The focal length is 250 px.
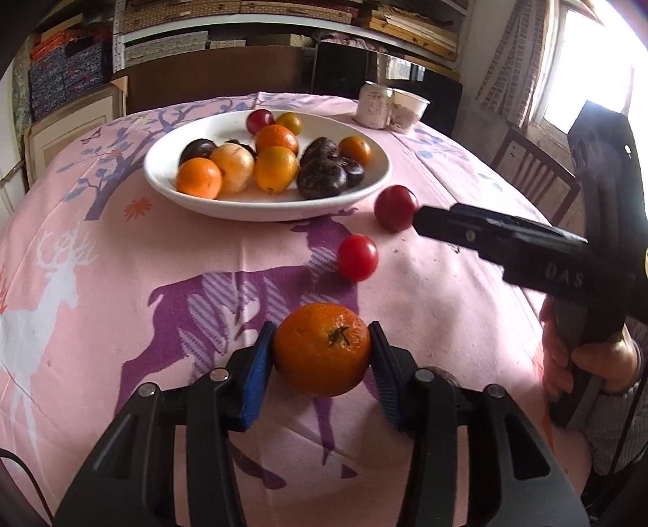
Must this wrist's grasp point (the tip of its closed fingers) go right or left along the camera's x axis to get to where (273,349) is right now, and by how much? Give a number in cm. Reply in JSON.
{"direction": "left", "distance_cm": 2.0}

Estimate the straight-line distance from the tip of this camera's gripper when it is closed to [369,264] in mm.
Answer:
54

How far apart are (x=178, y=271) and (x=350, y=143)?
0.20 m

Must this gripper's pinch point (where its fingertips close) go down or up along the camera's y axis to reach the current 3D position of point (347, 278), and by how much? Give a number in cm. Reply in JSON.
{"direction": "up", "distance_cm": 2.7}

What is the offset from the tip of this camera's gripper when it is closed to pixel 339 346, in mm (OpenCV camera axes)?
(7, -4, -38)

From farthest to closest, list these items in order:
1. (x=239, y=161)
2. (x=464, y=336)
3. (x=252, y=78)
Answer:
(x=252, y=78)
(x=239, y=161)
(x=464, y=336)

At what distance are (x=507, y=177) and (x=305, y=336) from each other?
5.000 feet

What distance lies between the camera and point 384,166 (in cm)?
23.0

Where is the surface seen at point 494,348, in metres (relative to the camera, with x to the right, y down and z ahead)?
(0.128, 0.060, 0.144)

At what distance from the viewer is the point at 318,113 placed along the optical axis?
0.43 metres

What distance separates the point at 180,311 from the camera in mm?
133

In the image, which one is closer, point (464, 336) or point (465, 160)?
point (464, 336)

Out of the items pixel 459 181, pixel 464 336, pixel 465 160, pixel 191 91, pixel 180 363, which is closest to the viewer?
pixel 180 363

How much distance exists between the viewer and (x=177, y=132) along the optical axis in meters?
0.23

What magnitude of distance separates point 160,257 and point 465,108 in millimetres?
1736

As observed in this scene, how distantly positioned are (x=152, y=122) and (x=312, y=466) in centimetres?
54.2

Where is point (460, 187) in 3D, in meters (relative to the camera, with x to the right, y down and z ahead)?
(0.199, -0.113, 0.303)

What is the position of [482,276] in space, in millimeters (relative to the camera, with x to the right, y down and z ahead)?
(147, 9, 193)

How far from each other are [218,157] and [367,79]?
46.06 inches

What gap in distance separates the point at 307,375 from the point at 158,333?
94mm

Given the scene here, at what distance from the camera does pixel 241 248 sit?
0.17 meters

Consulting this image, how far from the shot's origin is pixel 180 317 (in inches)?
5.12

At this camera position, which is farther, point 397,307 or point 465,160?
point 465,160

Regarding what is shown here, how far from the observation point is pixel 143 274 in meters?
0.14

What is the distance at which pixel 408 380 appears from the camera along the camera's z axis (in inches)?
2.95

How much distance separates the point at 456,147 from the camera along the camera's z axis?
16.42 inches
